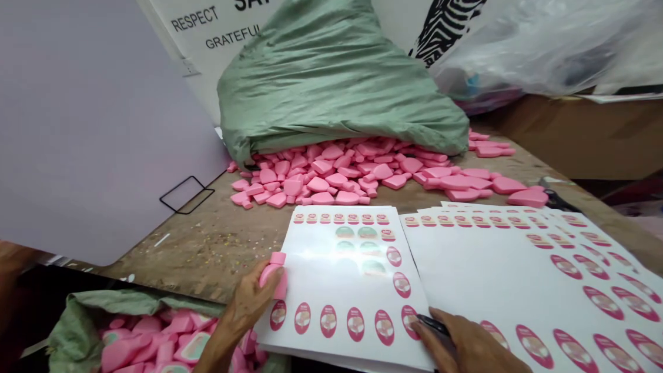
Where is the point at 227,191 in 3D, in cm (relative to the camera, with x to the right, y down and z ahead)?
(-36.9, 2.5, 60.3)

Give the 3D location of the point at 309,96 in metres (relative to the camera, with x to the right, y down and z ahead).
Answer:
(-0.077, -0.394, 0.627)

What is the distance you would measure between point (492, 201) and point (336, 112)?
54.2 cm

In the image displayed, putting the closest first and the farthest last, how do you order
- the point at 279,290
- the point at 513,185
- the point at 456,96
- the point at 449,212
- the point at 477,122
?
the point at 279,290
the point at 449,212
the point at 513,185
the point at 456,96
the point at 477,122

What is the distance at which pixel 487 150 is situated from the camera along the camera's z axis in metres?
0.690

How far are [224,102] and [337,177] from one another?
1.901 ft

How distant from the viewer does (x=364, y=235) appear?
40.3cm

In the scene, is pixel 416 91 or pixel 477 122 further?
pixel 477 122

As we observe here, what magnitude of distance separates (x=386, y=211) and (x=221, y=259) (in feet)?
1.377

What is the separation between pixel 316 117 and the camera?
1.994 ft

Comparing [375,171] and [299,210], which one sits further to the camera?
[375,171]

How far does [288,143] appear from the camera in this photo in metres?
0.564

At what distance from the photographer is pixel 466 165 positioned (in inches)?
26.16

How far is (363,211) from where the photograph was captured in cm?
46.7

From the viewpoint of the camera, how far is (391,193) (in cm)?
55.6

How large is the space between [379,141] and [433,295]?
57.5 centimetres

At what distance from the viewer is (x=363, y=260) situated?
34.8cm

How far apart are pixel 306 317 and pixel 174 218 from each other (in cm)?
51.8

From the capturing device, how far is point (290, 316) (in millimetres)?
267

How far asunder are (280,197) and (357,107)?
0.459 meters

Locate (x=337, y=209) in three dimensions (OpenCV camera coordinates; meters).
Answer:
(0.013, 0.078, 0.474)

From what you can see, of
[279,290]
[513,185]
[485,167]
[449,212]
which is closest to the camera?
[279,290]

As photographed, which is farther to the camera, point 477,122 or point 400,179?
point 477,122
